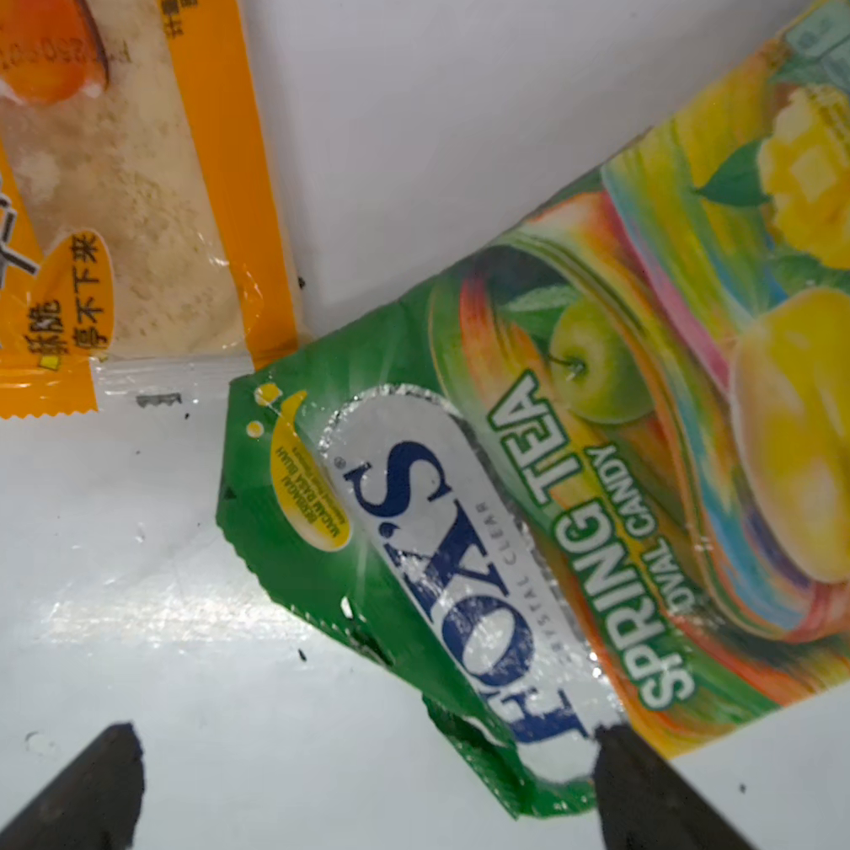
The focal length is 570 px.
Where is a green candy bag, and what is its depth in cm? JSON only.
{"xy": [673, 470], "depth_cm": 11.1}
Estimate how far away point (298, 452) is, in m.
0.123
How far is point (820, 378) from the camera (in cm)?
10.5
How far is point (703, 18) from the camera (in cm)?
12.1
